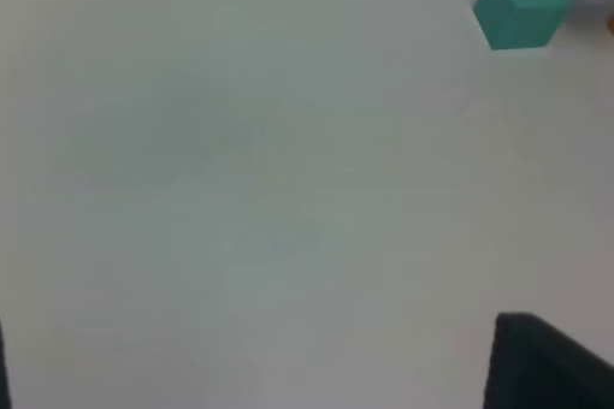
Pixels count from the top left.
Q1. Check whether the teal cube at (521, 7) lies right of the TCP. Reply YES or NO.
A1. YES

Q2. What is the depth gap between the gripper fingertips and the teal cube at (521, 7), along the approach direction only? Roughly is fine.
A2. approx. 37 centimetres

